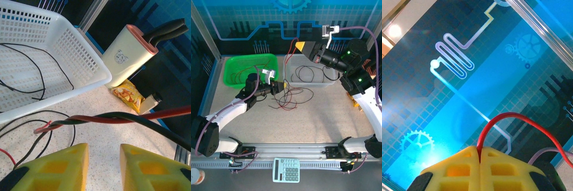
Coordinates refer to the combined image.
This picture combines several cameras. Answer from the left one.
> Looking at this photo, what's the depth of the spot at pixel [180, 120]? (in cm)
Approx. 67.9 centimeters.
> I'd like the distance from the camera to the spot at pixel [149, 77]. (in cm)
Approx. 70.3 centimeters.
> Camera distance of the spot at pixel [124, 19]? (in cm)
Approx. 69.1 centimeters.
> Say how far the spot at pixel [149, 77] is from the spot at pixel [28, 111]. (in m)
Approx. 0.599 meters.
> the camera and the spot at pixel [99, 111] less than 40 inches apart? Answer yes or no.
Yes.
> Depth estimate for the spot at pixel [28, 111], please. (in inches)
Approx. 8.7 inches.
